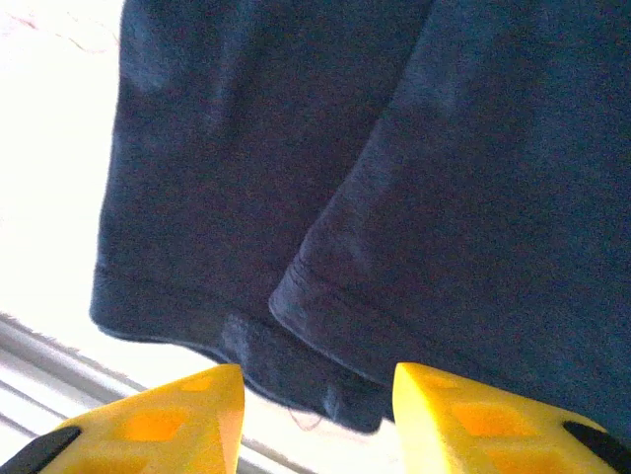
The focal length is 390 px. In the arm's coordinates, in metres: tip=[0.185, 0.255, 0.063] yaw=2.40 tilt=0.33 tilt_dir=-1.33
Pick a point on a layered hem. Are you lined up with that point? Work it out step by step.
Layered hem: at (325, 326)
Where the gripper would land: (353, 301)
Gap right in the image ≈ -0.010 m
Gap up in the image ≈ -0.010 m
Image right, in the arm's axes = (cos(yaw), sin(yaw)) = (cos(2.40), sin(2.40)) = (-0.737, 0.675)
Image up, in the arm's axes = (-sin(yaw), cos(yaw)) = (-0.675, -0.737)
Move = gap right * image right + gap up * image up = -0.010 * (-0.737, 0.675) + (-0.010) * (-0.675, -0.737) = (0.014, 0.001) m
New position = tip + move = (0.185, 0.255) + (0.014, 0.001) = (0.199, 0.256) m
Length of the move = sqrt(0.014^2 + 0.001^2) = 0.014 m
Lined up (within 0.02 m)? 0.014 < 0.02, so yes
